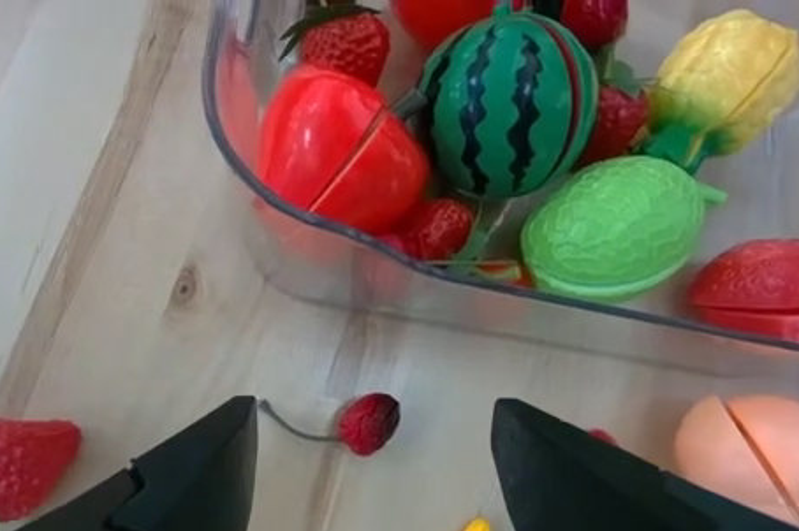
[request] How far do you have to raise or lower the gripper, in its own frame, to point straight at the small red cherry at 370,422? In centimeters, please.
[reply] down 4.4
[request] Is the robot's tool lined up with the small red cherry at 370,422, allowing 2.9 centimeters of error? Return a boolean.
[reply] False
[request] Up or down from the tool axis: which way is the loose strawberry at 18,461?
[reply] down
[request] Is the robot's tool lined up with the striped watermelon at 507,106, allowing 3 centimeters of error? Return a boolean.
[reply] False
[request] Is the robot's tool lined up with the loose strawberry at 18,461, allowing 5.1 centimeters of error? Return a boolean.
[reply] False
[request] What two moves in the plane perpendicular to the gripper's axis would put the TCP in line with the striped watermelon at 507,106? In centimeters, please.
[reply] right 4.6, then up 5.8
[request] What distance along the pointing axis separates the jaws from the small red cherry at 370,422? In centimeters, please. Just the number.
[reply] 7.6
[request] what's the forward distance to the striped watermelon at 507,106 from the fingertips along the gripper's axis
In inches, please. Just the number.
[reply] 3.6
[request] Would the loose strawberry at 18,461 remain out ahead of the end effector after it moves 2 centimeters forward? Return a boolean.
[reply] True
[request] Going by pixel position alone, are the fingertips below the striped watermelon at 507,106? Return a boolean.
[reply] True
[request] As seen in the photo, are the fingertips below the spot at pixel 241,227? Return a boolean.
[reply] True
